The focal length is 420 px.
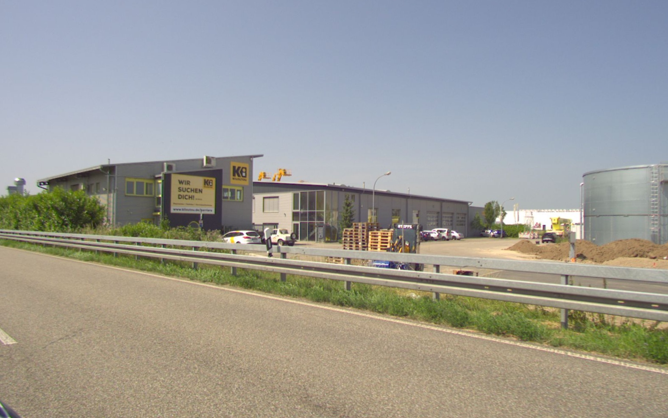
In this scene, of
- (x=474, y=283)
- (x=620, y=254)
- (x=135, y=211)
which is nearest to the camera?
(x=474, y=283)

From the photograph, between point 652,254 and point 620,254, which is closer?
point 652,254

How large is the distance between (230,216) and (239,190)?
3.76 metres

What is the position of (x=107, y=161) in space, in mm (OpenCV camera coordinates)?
(-17262, -3542, 32802)

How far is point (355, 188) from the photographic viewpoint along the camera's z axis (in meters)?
52.1

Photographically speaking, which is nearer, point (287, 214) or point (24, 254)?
point (24, 254)

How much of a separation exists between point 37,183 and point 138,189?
17.9 meters

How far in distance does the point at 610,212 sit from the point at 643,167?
3993 millimetres

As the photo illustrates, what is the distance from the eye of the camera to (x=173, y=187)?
33898 millimetres

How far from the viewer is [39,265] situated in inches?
587

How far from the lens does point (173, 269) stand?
1213cm

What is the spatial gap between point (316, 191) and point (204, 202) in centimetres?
1616

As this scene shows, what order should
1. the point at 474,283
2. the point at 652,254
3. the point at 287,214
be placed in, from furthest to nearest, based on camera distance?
the point at 287,214, the point at 652,254, the point at 474,283

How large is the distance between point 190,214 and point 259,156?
383 inches

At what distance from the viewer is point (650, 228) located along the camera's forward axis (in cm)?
3032

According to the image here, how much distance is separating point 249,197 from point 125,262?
27.1 meters

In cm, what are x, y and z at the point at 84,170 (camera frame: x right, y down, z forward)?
(-1965, -294, 3393)

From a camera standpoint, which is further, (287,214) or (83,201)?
(287,214)

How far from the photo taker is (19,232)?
27207mm

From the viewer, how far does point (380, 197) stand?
190ft

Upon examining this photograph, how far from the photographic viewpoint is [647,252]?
24483 millimetres

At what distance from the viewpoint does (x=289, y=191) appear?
52.2 metres

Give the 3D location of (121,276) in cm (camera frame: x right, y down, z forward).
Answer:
(-567, 175, 1145)
